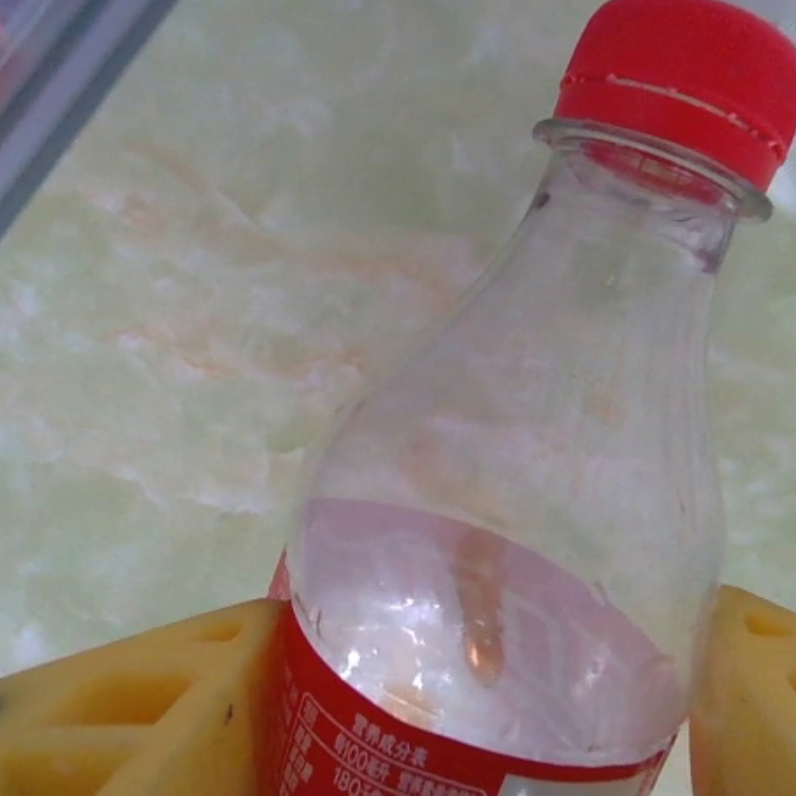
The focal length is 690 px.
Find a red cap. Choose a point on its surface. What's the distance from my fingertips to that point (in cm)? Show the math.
Where the fingertips would meet: pixel (482, 589), depth ≈ 9.5 cm
Red cap: pixel (682, 67), depth ≈ 7.8 cm
Ahead = object depth − fingertip depth = 7.8 − 9.5 = -1.7 cm
Right of the fingertips ≈ 2.3 cm
Down from the fingertips ≈ -6.5 cm
Total distance = √(ahead² + right² + down²) = √((-1.7)² + 2.3² + (-6.5)²) = 7.1 cm
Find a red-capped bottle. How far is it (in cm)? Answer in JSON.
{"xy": [506, 536], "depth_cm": 7.5}
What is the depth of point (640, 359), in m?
0.083
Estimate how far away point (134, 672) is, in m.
0.071
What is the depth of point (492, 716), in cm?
7.0
